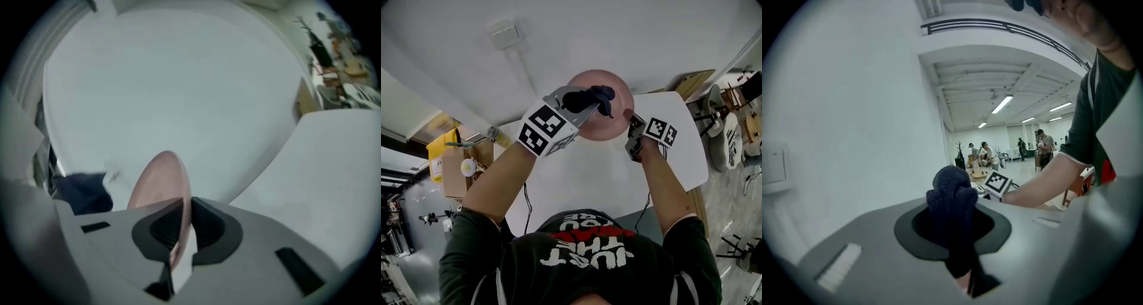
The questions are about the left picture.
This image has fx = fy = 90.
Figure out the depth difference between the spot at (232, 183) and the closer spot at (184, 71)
10.6 cm
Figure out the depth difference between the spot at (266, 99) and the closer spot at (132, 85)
6.0 cm
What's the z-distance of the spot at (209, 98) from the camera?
34.9 cm
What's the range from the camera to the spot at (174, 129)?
36.0 cm
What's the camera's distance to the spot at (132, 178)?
37.5 cm
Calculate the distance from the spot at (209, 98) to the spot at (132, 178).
50.8 cm
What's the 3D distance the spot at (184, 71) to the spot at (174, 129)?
26.9 cm
